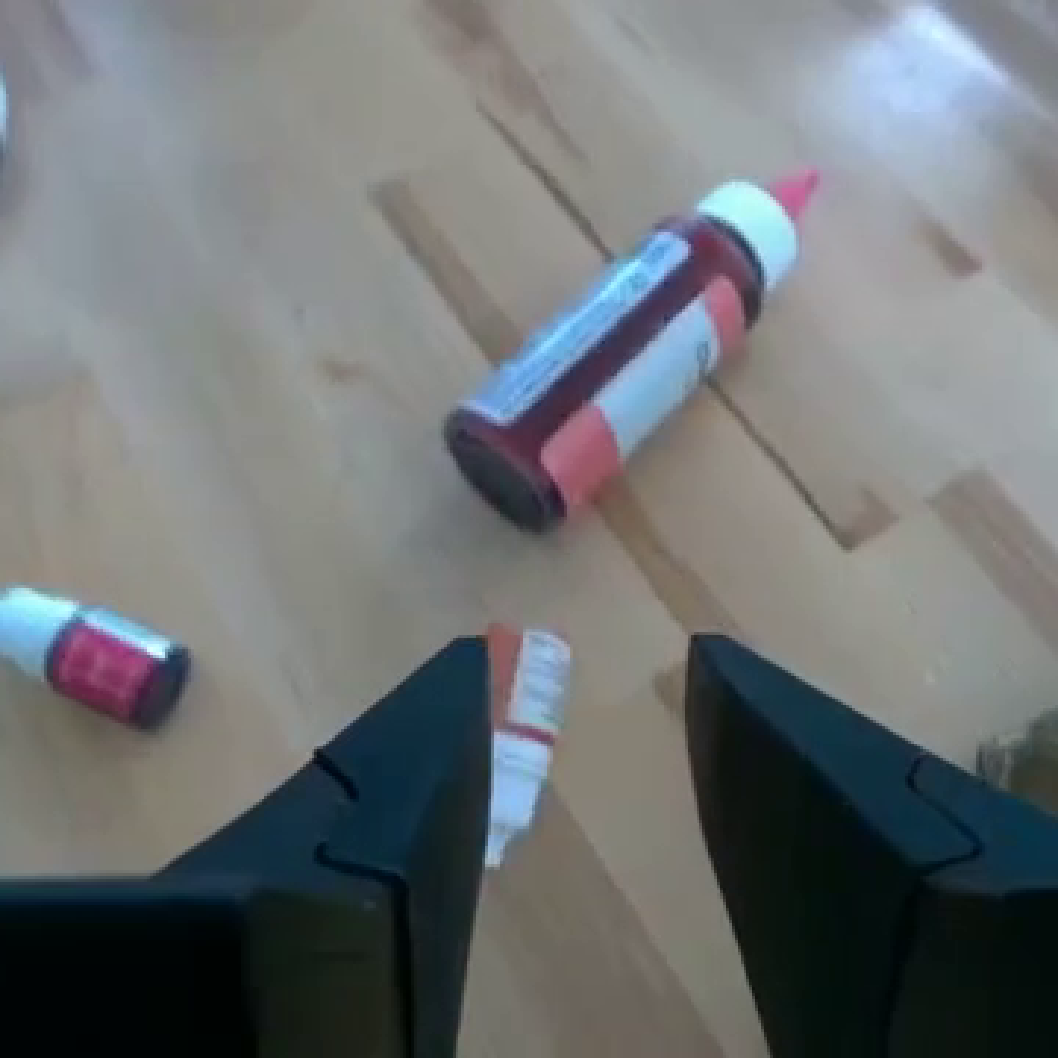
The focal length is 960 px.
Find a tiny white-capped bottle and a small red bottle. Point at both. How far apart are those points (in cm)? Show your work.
Tiny white-capped bottle: at (521, 721), depth ≈ 19.2 cm
Small red bottle: at (89, 659), depth ≈ 19.3 cm
Offset in the image plane ≈ 8.8 cm
Depth offset = 19.3 − 19.2 = 0.1 cm
Straight-line distance = √(offset in the image plane² + depth offset²) = √(8.8² + 0.1²) = 8.8 cm
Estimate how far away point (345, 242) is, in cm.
25.7
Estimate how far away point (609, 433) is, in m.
0.203
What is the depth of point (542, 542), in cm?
22.3
